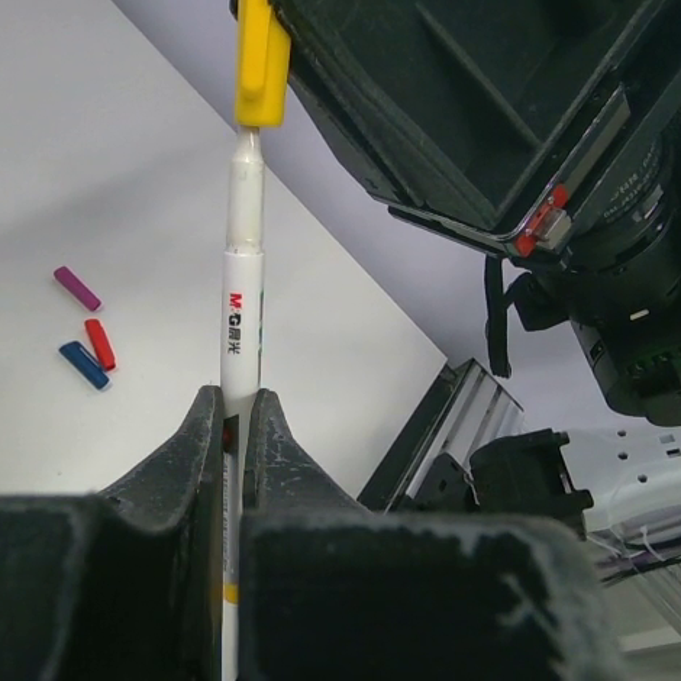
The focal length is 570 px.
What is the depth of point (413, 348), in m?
0.679
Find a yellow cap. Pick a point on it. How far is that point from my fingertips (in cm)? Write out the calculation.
Where the fingertips would meet: at (272, 408), depth ~ 14.9 cm
Yellow cap: at (261, 35), depth ~ 11.4 cm
Forward = object depth - fingertip depth = 11.4 - 14.9 = -3.5 cm
Right of the fingertips ~ -0.3 cm
Down from the fingertips ~ -8.0 cm
Distance = sqrt(forward**2 + right**2 + down**2) = sqrt((-3.5)**2 + (-0.3)**2 + (-8.0)**2) = 8.7 cm
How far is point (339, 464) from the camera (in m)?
0.507
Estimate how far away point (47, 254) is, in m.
0.455
